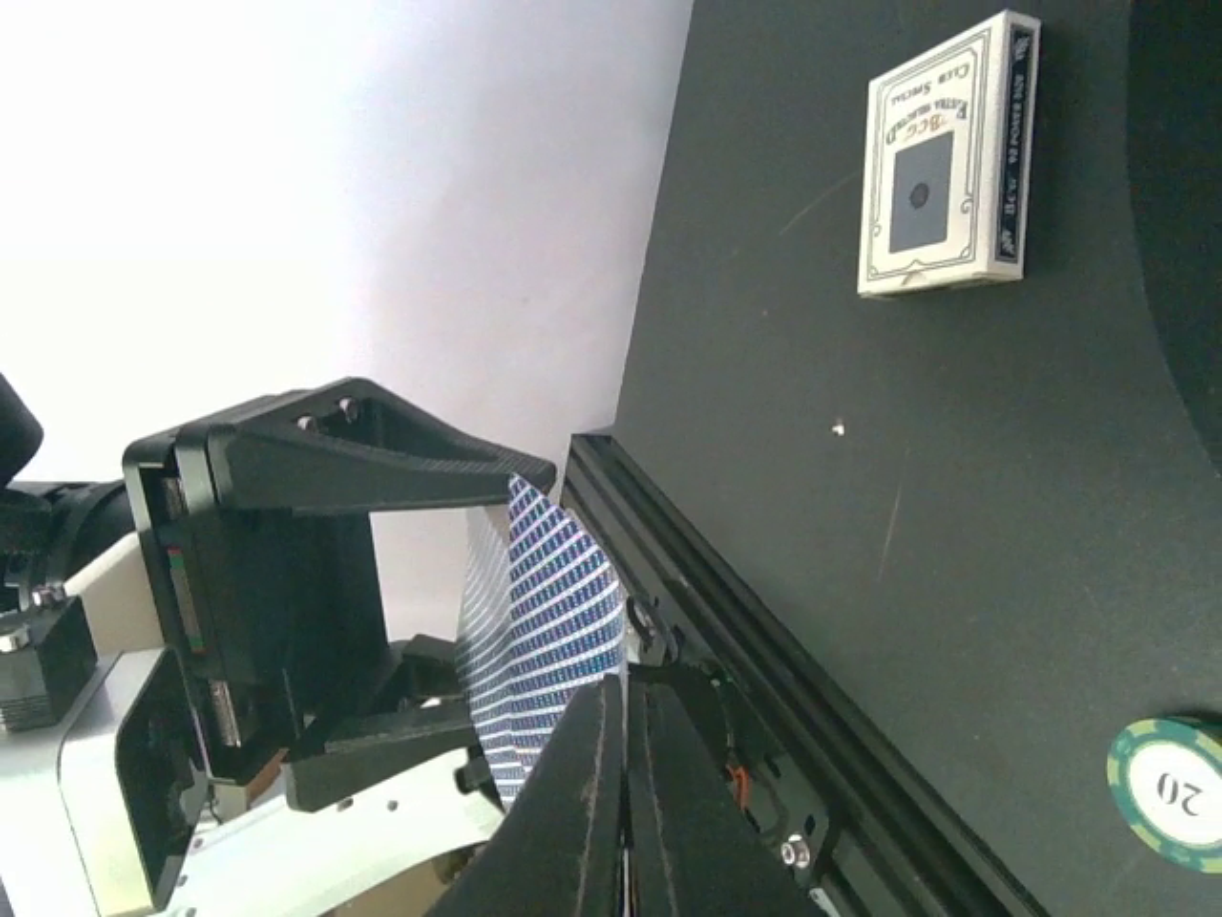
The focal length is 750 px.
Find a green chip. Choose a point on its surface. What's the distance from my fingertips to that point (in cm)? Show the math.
Where the fingertips would meet: pixel (624, 721), depth: about 9.6 cm
Green chip: pixel (1165, 763), depth: about 21.2 cm
Forward = object depth - fingertip depth = 21.2 - 9.6 = 11.6 cm
Right of the fingertips: about 15.9 cm
Down from the fingertips: about 5.4 cm
Total distance = sqrt(forward^2 + right^2 + down^2) = sqrt(11.6^2 + 15.9^2 + 5.4^2) = 20.4 cm
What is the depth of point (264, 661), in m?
0.19
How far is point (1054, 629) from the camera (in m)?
0.25
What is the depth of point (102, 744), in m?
0.13
